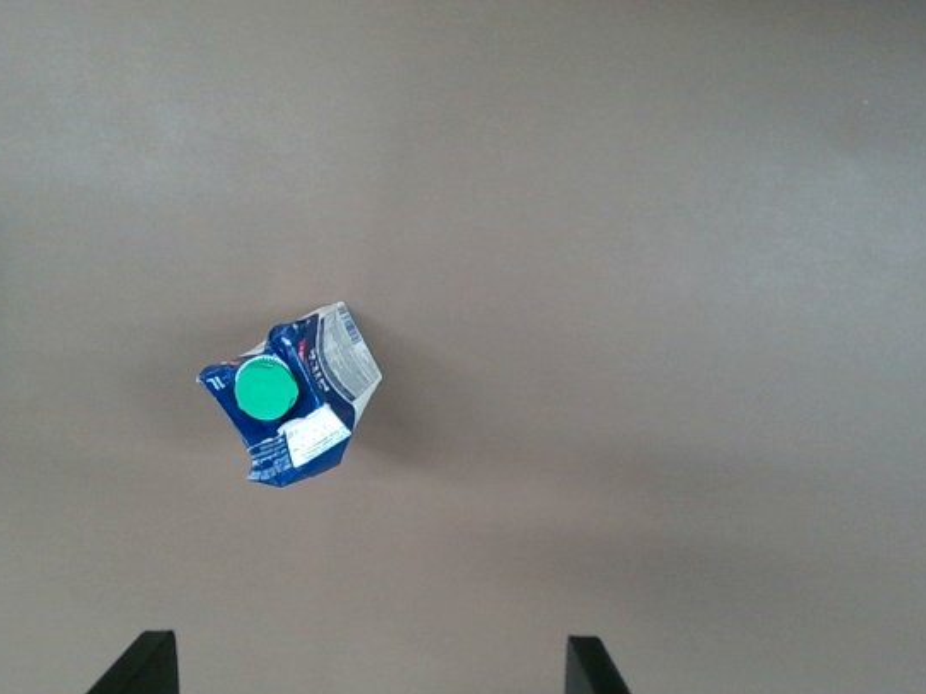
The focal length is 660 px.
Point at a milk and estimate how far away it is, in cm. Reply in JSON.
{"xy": [289, 398], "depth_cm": 33.8}
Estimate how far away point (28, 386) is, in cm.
54.7
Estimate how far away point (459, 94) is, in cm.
49.5
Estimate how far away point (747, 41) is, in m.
0.49
